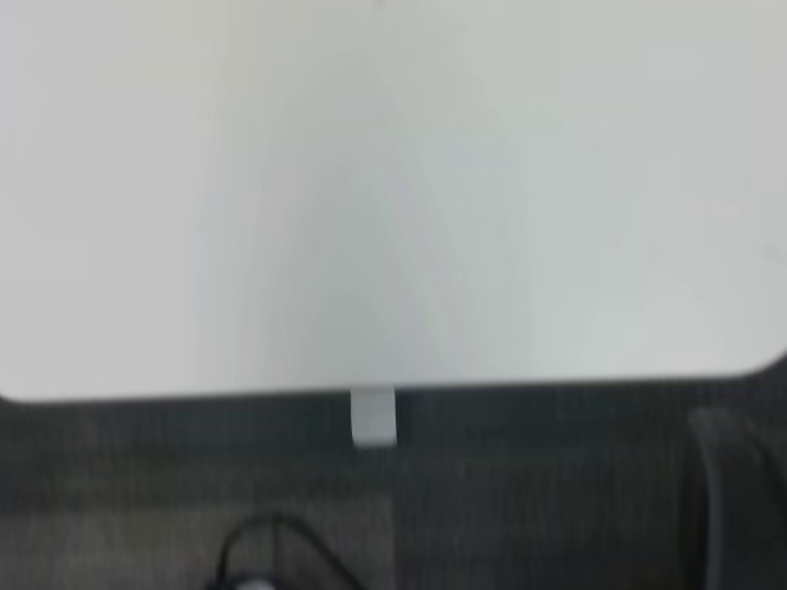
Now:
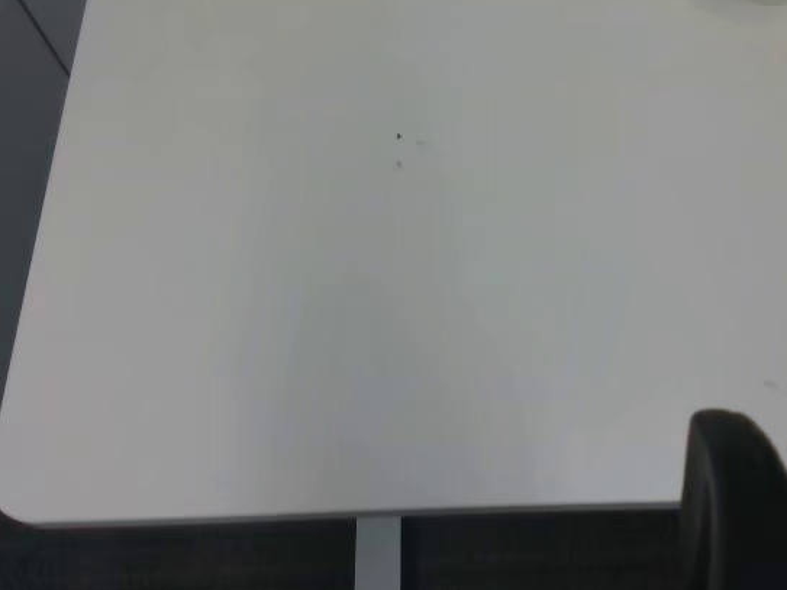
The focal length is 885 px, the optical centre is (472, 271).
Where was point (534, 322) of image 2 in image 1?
[527, 190]
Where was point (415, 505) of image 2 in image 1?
[407, 379]
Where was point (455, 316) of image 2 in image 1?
[445, 184]
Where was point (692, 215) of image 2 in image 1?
[699, 69]
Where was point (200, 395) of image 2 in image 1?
[182, 268]
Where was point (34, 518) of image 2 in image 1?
[23, 395]
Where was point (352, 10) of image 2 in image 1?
out of view
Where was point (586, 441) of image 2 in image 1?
[579, 315]
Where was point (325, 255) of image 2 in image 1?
[304, 116]
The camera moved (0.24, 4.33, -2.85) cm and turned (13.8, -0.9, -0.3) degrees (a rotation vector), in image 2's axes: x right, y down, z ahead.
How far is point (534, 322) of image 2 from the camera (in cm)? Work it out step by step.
In image 1: (527, 190)
Lens distortion: small
Corrected for the turn = (527, 190) rotated by (-13.8, 0.9, 0.3) degrees = (541, 405)
Parallax in y = 405 - 322 = 83 px
Pixels from centre = 405 - 271 = 134 px
Depth = (focal length · move down - pixels from centre · move ahead) / parallax = (885 · 4.33 - 134 · (-2.85)) / 83 = (3832.05 - (-381.9)) / 83 = 4213.95 / 83 = 50.8 cm
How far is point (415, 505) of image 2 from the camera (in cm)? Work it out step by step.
In image 1: (407, 379)
Lens distortion: small
Corrected for the turn = (407, 379) rotated by (-13.8, 0.9, 0.3) degrees = (416, 606)
Parallax in y = 606 - 505 = 101 px
Pixels from centre = 606 - 271 = 335 px
Depth = (focal length · move down - pixels from centre · move ahead) / parallax = (885 · 4.33 - 335 · (-2.85)) / 101 = (3832.05 - (-954.75)) / 101 = 4786.8 / 101 = 47.4 cm
